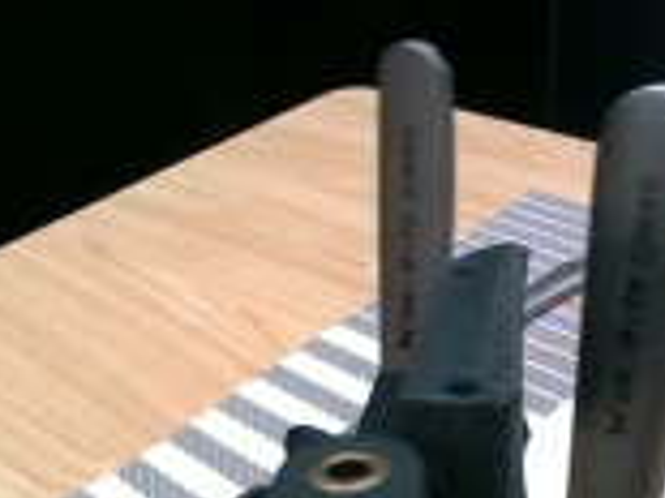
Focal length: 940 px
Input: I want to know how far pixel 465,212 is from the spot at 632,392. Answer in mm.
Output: 418 mm
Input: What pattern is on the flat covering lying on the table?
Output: Stripes
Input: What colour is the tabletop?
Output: The tabletop is light brown.
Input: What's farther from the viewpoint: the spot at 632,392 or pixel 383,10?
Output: pixel 383,10
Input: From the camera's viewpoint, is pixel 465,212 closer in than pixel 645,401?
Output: no
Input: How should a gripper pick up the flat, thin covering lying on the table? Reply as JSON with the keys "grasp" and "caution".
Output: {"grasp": "pinch it at an edge or corner", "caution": "lift slowly and avoid pressing the fingertips hard into the table"}
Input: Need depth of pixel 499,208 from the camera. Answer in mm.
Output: 497 mm
